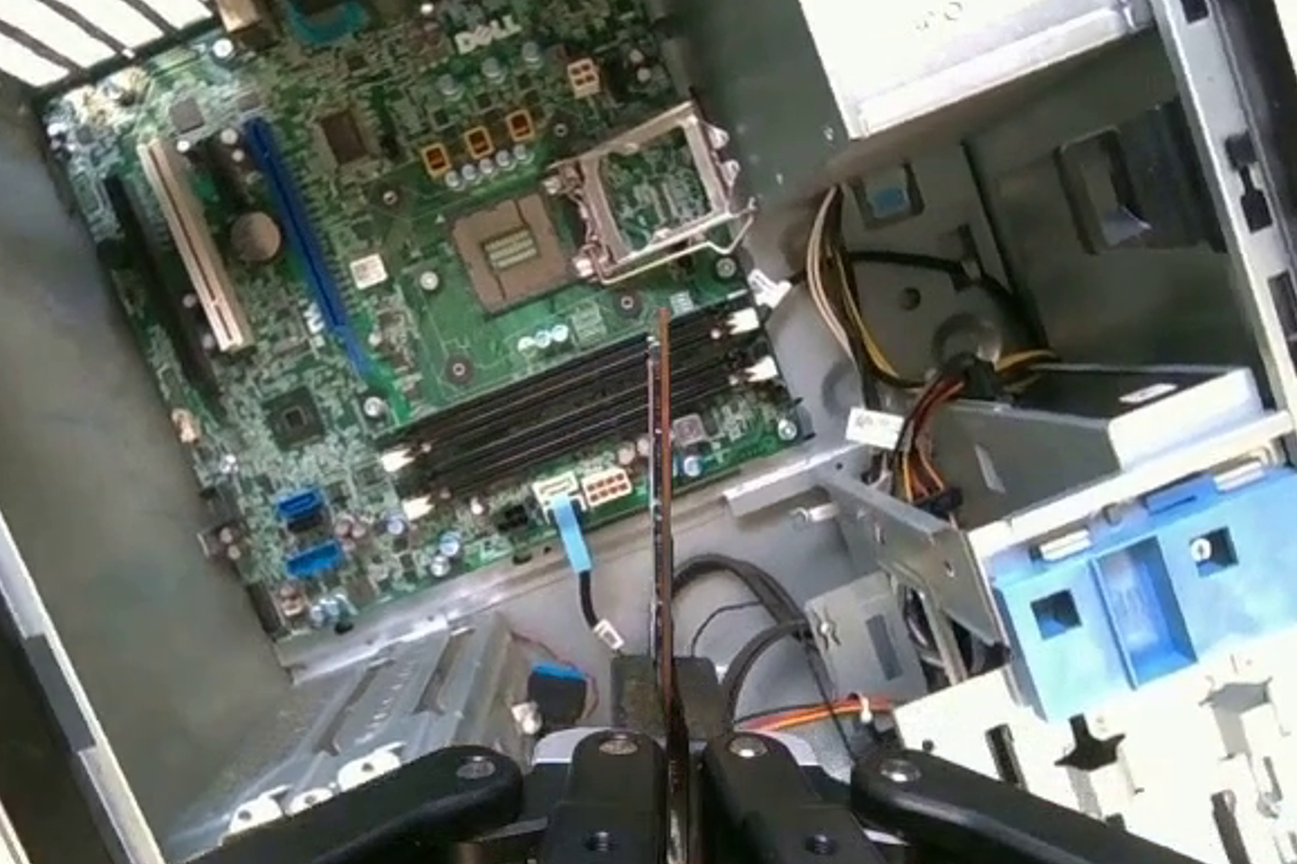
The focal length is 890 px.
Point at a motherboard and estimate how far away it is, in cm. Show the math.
Position in the image: (398, 236)
Edge pixels: (157, 376), (723, 161)
Size in pixels = √((723 - 157)² + (376 - 161)²) = 605 px
Real size ≈ 24.6 cm
Distance from the camera = focal length × real size / size in pixels = 890 × 24.6 / 605 = 36.2 cm
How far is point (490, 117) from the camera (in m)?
0.357
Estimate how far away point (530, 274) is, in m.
0.362
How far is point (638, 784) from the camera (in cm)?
10.7
